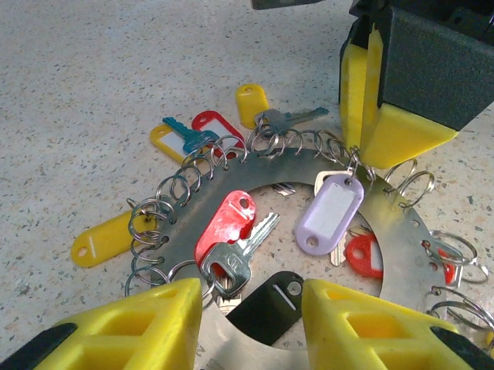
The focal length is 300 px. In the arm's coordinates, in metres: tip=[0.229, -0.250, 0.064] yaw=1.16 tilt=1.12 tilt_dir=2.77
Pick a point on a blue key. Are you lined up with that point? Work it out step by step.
Blue key: at (196, 139)
Where the gripper would land, going straight down: (260, 329)
Error right in the image ≈ -0.041 m
Error up in the image ≈ 0.117 m
Image right, in the arm's axes = (cos(yaw), sin(yaw)) = (cos(1.16), sin(1.16)) = (0.399, 0.917)
Image up, in the arm's axes = (-sin(yaw), cos(yaw)) = (-0.917, 0.399)
Move = error right · image right + error up · image up = -0.041 · (0.399, 0.917) + 0.117 · (-0.917, 0.399) = (-0.124, 0.009) m
Target = tip + move = (0.229, -0.250) + (-0.124, 0.009) = (0.105, -0.241) m
Length of the move = √((-0.124)² + 0.009²) = 0.124 m
Lined up (within 0.02 m)? 0.124 ≥ 0.02, so no
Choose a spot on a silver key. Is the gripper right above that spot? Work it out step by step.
Silver key: at (234, 257)
Where the gripper would land, going straight down: (260, 329)
Error right in the image ≈ -0.013 m
Error up in the image ≈ 0.032 m
Image right, in the arm's axes = (cos(yaw), sin(yaw)) = (cos(1.16), sin(1.16)) = (0.399, 0.917)
Image up, in the arm's axes = (-sin(yaw), cos(yaw)) = (-0.917, 0.399)
Move = error right · image right + error up · image up = -0.013 · (0.399, 0.917) + 0.032 · (-0.917, 0.399) = (-0.035, 0.001) m
Target = tip + move = (0.229, -0.250) + (-0.035, 0.001) = (0.194, -0.249) m
Length of the move = √((-0.035)² + 0.001²) = 0.035 m
Lined up (within 0.02 m)? 0.035 ≥ 0.02, so no
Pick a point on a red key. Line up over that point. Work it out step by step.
Red key: at (230, 225)
Where the gripper would land, going straight down: (260, 329)
Error right in the image ≈ -0.014 m
Error up in the image ≈ 0.048 m
Image right, in the arm's axes = (cos(yaw), sin(yaw)) = (cos(1.16), sin(1.16)) = (0.399, 0.917)
Image up, in the arm's axes = (-sin(yaw), cos(yaw)) = (-0.917, 0.399)
Move = error right · image right + error up · image up = -0.014 · (0.399, 0.917) + 0.048 · (-0.917, 0.399) = (-0.050, 0.006) m
Target = tip + move = (0.229, -0.250) + (-0.050, 0.006) = (0.179, -0.244) m
Length of the move = √((-0.050)² + 0.006²) = 0.050 m
Already lined up (within 0.02 m)? 0.050 ≥ 0.02, so no
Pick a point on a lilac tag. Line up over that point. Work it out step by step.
Lilac tag: at (319, 230)
Where the gripper would land, going straight down: (260, 329)
Error right in the image ≈ 0.032 m
Error up in the image ≈ 0.047 m
Image right, in the arm's axes = (cos(yaw), sin(yaw)) = (cos(1.16), sin(1.16)) = (0.399, 0.917)
Image up, in the arm's axes = (-sin(yaw), cos(yaw)) = (-0.917, 0.399)
Move = error right · image right + error up · image up = 0.032 · (0.399, 0.917) + 0.047 · (-0.917, 0.399) = (-0.030, 0.048) m
Target = tip + move = (0.229, -0.250) + (-0.030, 0.048) = (0.199, -0.202) m
Length of the move = √((-0.030)² + 0.048²) = 0.057 m
Already lined up (within 0.02 m)? 0.057 ≥ 0.02, so no
